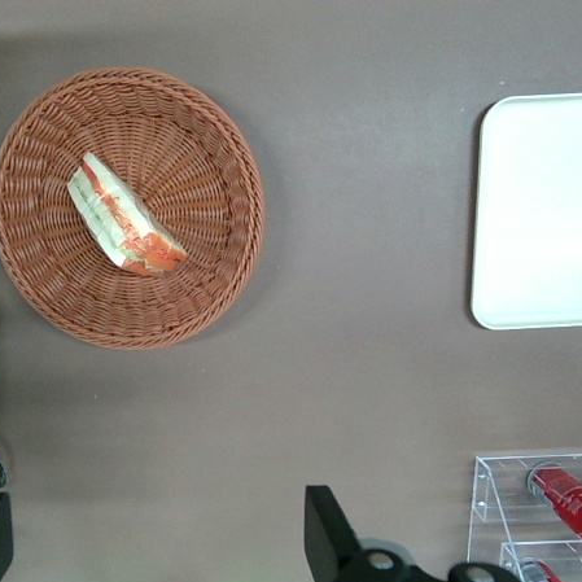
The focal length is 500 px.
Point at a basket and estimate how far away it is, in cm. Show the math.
Pixel: (158, 132)
Edge pixels: (127, 68), (127, 348)
Span in the image = 348 - 68 = 280 px
Actual span ~ 29.3 cm
Distance from the camera = focal length * actual span / span in the image = 500 * 29.3 / 280 = 52.3 cm
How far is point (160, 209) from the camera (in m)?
0.579
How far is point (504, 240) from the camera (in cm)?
59.2
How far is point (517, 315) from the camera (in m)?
0.611
